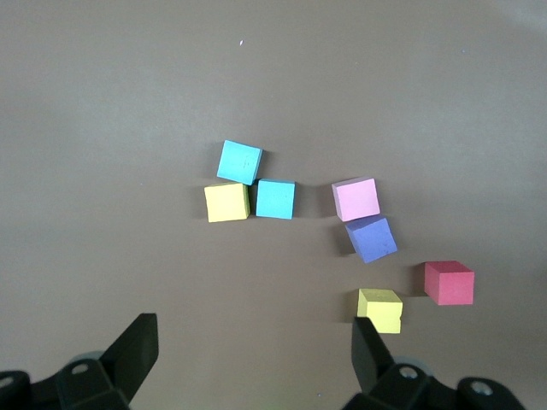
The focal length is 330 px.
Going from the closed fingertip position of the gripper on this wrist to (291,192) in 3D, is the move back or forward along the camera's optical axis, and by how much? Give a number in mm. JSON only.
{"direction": "forward", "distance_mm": 379}

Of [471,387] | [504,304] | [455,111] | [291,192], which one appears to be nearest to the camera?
[471,387]

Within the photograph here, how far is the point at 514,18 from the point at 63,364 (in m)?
1.05

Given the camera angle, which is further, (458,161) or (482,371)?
(482,371)

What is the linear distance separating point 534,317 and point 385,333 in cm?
28.8

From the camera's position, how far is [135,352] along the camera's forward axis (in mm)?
128

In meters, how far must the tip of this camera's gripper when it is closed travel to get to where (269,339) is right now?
0.52

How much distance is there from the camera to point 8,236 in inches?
24.58

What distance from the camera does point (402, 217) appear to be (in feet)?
2.00

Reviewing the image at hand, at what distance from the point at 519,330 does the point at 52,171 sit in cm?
93.9

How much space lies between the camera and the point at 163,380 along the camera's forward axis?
0.67 meters

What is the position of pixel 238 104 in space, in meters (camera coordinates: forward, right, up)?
(0.582, -0.066, 0.183)

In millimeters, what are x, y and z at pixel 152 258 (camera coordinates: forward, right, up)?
(628, -235, -94)

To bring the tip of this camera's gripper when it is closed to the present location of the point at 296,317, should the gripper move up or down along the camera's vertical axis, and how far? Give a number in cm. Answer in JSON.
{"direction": "down", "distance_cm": 14.9}

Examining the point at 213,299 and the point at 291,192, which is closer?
the point at 291,192

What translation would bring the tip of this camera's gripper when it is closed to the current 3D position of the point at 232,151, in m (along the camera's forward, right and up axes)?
(0.373, -0.060, 0.155)

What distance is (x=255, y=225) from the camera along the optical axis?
61.6 cm

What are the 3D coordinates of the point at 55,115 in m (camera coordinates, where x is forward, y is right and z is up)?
(0.589, -0.396, 0.167)

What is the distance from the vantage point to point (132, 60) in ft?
1.88

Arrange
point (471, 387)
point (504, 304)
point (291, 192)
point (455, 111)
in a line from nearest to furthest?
point (471, 387) < point (291, 192) < point (455, 111) < point (504, 304)

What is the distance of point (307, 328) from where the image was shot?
0.65 meters

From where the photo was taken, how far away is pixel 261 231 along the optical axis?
2.025ft

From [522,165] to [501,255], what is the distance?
171 mm

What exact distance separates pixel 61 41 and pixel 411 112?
62.2 cm

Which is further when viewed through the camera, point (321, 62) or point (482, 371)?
point (482, 371)

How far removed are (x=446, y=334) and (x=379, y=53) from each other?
0.54 m

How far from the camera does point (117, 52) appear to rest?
22.46 inches
